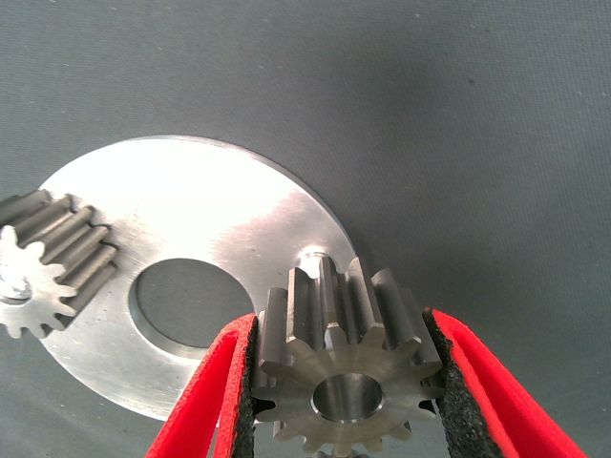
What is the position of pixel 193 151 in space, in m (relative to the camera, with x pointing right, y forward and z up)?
(-0.036, 0.116, 0.027)

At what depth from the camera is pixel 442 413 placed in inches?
3.26

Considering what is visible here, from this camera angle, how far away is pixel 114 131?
11.9cm

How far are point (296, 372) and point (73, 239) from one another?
0.09 meters

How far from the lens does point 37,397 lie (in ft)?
0.58

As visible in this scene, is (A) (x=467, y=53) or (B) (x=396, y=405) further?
(A) (x=467, y=53)

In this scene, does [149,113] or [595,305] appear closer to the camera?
[149,113]

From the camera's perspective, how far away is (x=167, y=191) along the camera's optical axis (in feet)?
0.40

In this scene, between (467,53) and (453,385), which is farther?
(467,53)

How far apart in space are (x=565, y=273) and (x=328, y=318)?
0.12 m

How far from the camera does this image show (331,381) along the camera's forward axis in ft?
0.27

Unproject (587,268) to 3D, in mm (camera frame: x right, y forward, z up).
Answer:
(109, 142, -13)

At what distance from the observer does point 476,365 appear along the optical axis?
73 millimetres

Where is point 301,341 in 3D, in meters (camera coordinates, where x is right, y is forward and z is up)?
(-0.001, 0.071, -0.020)

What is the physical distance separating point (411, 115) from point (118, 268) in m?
0.12

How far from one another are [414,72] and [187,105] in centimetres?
7.1

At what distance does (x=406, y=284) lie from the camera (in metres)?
0.15

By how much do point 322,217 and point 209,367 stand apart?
0.216ft

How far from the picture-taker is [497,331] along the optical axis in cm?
15.6

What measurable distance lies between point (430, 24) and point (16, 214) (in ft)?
0.44

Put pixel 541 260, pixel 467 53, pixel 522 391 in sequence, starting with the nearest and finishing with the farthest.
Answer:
pixel 522 391, pixel 467 53, pixel 541 260

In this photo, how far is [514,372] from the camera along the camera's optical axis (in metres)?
0.17

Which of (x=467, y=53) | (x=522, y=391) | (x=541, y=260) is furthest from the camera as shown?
(x=541, y=260)
